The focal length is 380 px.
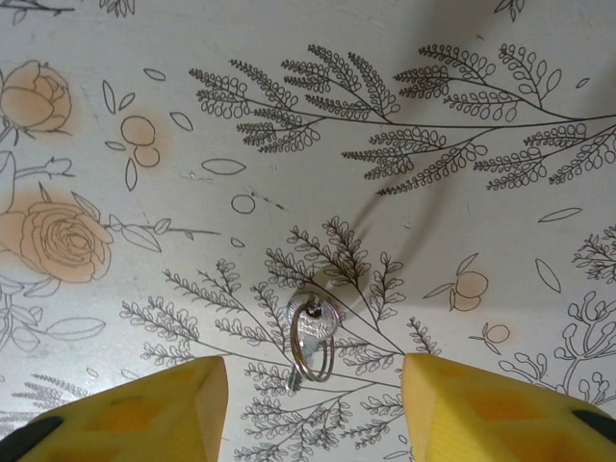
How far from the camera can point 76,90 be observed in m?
0.09

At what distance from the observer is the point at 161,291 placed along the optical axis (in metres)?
0.11

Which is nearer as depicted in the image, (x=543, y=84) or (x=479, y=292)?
(x=543, y=84)

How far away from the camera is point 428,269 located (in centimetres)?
10.7

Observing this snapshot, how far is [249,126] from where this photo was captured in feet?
0.31

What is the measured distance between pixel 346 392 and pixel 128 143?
0.10 meters

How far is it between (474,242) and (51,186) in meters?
0.12

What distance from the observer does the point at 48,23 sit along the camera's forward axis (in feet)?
0.28

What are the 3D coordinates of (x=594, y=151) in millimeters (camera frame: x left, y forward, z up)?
(-71, 93, 20)

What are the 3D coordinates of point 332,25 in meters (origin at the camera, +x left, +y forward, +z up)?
(-0.005, 0.085, 0.047)

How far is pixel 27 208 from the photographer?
105 mm

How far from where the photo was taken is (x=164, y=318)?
11.7 cm

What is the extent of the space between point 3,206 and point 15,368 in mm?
60

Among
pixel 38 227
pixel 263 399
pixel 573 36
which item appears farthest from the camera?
pixel 263 399

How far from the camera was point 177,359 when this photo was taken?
0.404ft

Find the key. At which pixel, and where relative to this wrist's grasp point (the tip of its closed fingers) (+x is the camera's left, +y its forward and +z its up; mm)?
(310,337), offset (1, 24, 2)

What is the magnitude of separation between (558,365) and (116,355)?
143 millimetres

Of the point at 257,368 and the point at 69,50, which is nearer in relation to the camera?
the point at 69,50
